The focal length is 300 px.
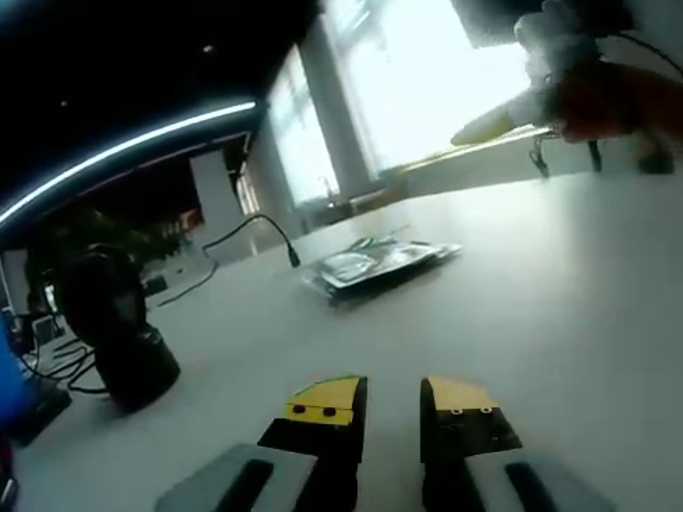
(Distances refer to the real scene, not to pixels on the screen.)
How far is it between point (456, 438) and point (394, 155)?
2.050 metres

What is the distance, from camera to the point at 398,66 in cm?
156.5

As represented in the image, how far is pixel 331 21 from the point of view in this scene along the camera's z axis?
1.875m

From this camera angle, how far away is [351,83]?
201.6 cm

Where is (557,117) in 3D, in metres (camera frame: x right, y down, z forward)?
(0.195, -0.130, 0.195)

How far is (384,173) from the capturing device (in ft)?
6.866

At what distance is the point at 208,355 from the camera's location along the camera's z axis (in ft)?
1.079

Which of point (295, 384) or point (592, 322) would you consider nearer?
point (592, 322)

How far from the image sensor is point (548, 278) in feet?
0.648

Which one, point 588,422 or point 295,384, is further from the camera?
point 295,384

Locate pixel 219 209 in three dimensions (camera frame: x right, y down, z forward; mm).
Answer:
(-2177, -800, 4889)

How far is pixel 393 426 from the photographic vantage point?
0.126 meters

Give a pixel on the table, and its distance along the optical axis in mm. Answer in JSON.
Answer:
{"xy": [598, 332], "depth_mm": 111}

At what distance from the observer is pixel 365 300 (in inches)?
12.77

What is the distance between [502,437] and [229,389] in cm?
22.7

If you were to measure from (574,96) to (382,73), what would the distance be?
1.892 metres

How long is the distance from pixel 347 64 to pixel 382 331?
2.331 meters

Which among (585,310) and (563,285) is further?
(563,285)
